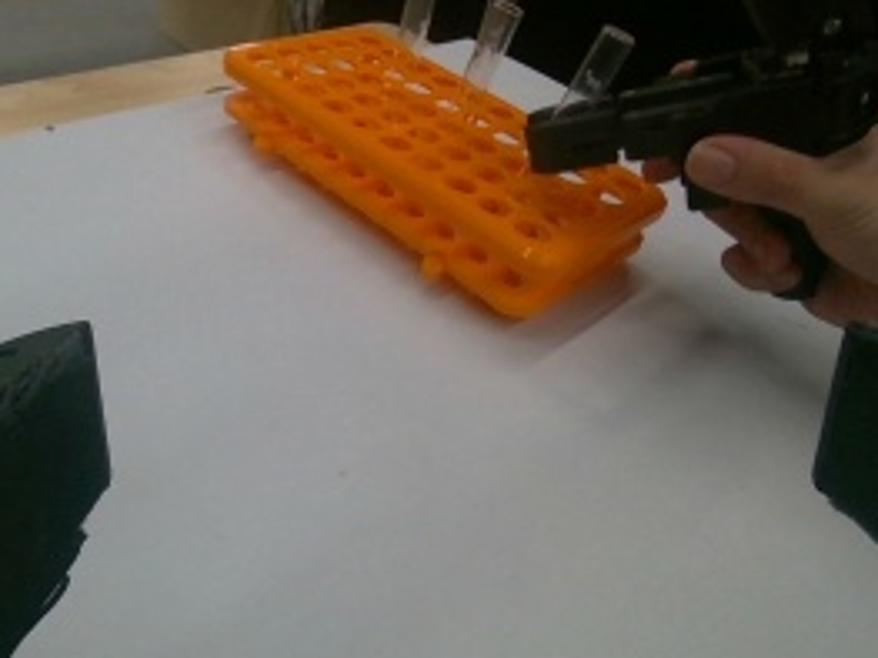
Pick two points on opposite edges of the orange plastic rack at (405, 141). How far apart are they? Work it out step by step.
Actual size: about 24.9 cm
Edge pixels: (227, 54), (611, 269)
Apparent size = sqrt((611 - 227)^2 + (269 - 54)^2) = 440 px
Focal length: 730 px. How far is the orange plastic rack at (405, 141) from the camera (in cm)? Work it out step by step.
Depth = focal length * actual size / apparent size = 730 * 24.9 / 440 = 41.3 cm
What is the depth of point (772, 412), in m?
0.342
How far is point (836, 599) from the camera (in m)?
0.267
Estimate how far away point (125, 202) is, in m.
0.376
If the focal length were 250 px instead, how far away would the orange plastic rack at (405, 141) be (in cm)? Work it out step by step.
Depth = focal length * actual size / apparent size = 250 * 24.9 / 440 = 14.1 cm
